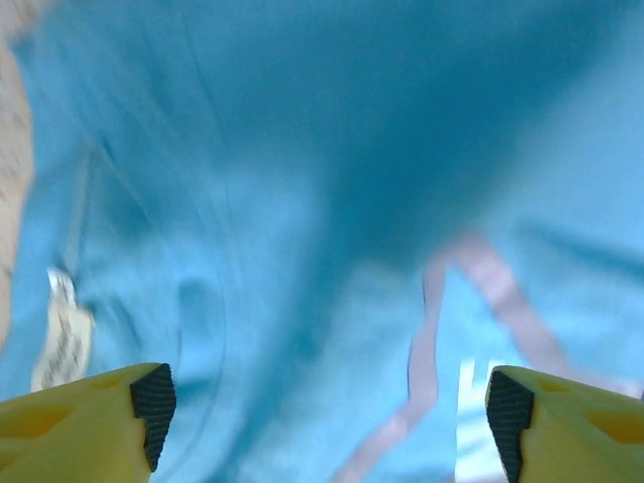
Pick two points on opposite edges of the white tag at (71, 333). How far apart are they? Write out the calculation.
Actual size ≈ 1.5 cm
Opposite edges: (47, 330), (91, 337)
Size in pixels = √((91 - 47)² + (337 - 330)²) = 45 px
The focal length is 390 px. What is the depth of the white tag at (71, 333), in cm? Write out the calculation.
Distance = focal length × actual size / size in pixels = 390 × 1.5 / 45 = 13.0 cm
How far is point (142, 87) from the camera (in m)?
0.13
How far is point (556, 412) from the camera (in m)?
0.07
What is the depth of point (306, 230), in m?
0.14
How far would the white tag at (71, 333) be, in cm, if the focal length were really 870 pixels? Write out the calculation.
Distance = focal length × actual size / size in pixels = 870 × 1.5 / 45 = 29.0 cm
